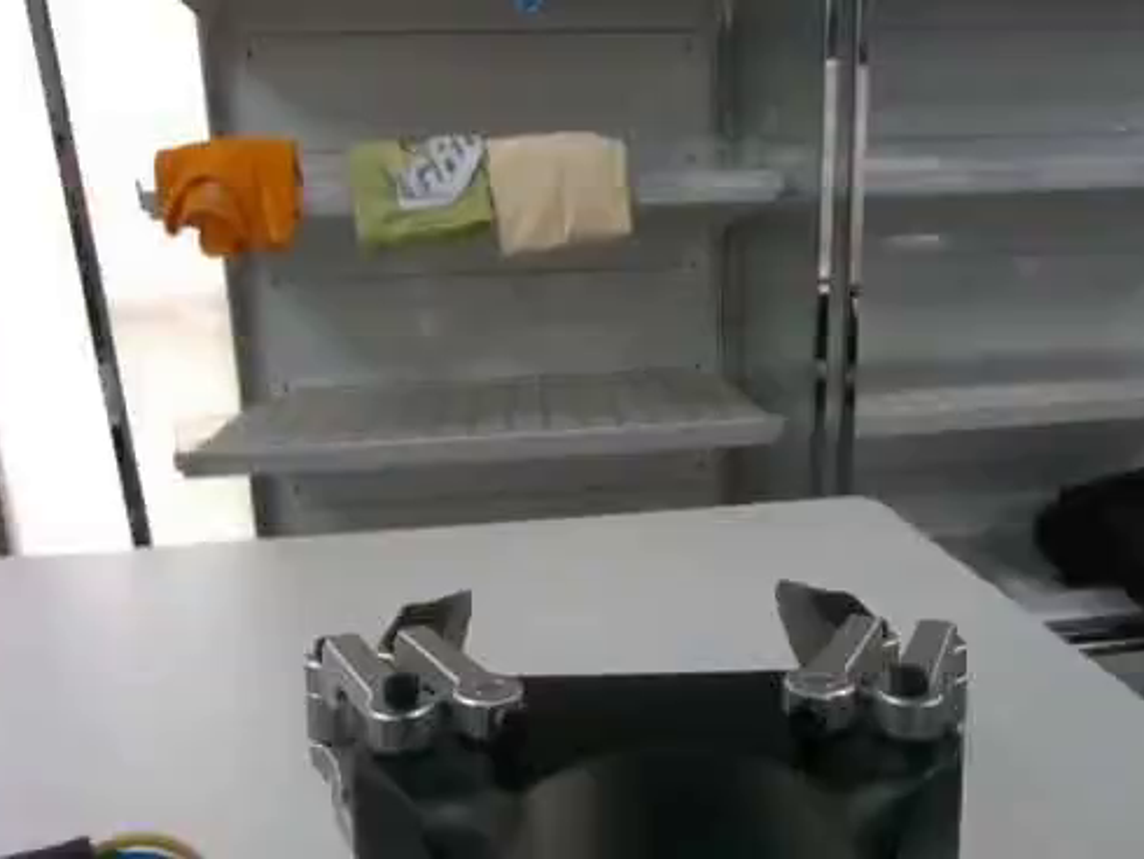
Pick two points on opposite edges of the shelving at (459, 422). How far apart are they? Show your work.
True span ≈ 86.5 cm
Edge pixels: (216, 435), (755, 407)
Span in pixels = √((755 − 216)² + (435 − 407)²) = 540 px
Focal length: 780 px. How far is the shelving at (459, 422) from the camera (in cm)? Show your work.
Distance from the camera = focal length × true span ÷ span in pixels = 780 × 86.5 ÷ 540 = 124.9 cm
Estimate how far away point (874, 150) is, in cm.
151.4
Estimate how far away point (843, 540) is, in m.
0.58
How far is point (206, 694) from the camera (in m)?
0.41
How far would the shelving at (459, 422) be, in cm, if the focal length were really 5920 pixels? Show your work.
Distance from the camera = focal length × true span ÷ span in pixels = 5920 × 86.5 ÷ 540 = 948.3 cm
